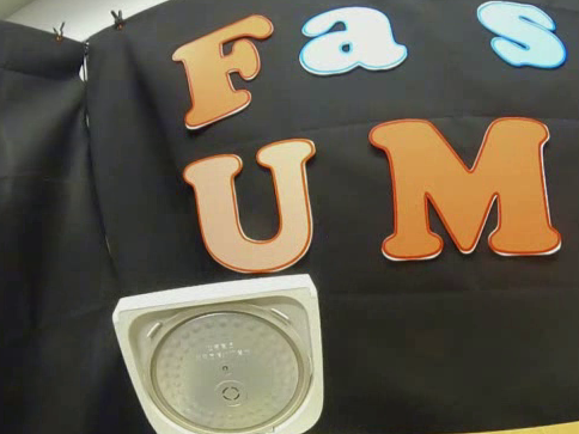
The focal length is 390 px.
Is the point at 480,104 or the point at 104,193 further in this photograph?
the point at 104,193

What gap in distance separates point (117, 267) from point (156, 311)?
27.78 inches

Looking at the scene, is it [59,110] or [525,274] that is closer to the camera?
[525,274]

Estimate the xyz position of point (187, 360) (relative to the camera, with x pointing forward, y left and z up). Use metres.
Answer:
(0.416, 0.125, -0.191)

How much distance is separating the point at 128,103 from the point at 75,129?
178 mm

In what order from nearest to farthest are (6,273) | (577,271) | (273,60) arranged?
(577,271), (6,273), (273,60)

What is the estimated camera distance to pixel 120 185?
40.23 inches

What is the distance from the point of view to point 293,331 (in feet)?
1.379

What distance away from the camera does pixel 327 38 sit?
81.7 centimetres

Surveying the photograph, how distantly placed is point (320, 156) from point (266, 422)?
23.29 inches

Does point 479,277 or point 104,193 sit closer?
point 479,277

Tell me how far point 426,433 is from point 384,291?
37.4 centimetres

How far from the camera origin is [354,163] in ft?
2.524

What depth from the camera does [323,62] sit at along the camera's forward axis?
0.816 m

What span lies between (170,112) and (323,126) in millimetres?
443

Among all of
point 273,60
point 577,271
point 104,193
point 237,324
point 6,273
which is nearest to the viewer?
point 237,324

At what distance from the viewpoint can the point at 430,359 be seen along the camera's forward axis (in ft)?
2.213

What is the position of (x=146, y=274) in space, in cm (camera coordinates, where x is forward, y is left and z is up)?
(99.8, 39.7, -16.7)

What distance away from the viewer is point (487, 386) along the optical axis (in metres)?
0.619

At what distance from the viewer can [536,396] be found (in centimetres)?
57.5

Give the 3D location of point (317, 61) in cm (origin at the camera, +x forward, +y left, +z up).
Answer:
(82.3, -6.2, 41.6)

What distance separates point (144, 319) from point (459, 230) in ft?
1.853

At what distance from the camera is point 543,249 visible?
1.968 ft
